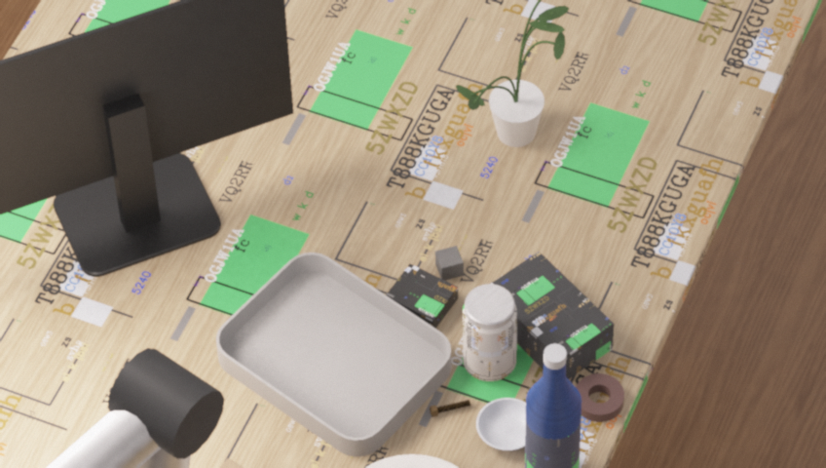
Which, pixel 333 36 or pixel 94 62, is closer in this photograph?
pixel 94 62

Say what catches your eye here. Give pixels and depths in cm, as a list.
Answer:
- cube (449, 263): 461.7 cm

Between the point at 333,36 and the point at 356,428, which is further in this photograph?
the point at 333,36

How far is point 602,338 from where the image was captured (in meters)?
4.516

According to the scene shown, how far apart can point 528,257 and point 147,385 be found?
894 millimetres

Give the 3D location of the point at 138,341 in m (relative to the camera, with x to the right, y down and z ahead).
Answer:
(-0.398, 0.156, 4.586)

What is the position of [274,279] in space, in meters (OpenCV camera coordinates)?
(-0.202, 0.066, 4.596)

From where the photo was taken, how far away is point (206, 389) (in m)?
3.940

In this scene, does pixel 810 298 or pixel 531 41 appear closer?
pixel 531 41

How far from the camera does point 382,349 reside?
4.565 meters

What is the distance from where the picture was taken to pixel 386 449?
4.465m

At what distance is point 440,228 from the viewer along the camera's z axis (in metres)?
4.698

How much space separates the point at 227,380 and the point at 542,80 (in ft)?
2.369

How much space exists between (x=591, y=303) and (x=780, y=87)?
0.564m

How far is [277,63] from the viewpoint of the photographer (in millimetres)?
4583

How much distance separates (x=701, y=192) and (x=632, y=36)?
321 millimetres

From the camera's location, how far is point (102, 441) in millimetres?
3952

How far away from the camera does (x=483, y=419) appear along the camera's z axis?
4.477 m
